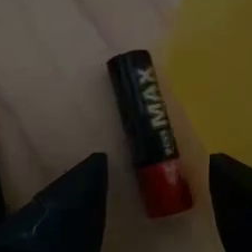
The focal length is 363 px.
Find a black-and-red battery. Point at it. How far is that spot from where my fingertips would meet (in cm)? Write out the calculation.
Where the fingertips would meet: at (159, 169), depth ≈ 10.9 cm
Black-and-red battery: at (148, 133), depth ≈ 10.4 cm
Ahead = object depth - fingertip depth = 10.4 - 10.9 = -0.5 cm
Right of the fingertips ≈ -0.3 cm
Down from the fingertips ≈ -1.1 cm
Total distance = sqrt(ahead^2 + right^2 + down^2) = sqrt((-0.5)^2 + (-0.3)^2 + (-1.1)^2) = 1.2 cm
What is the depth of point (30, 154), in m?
0.107
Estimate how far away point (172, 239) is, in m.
0.110
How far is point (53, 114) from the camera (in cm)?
11.1
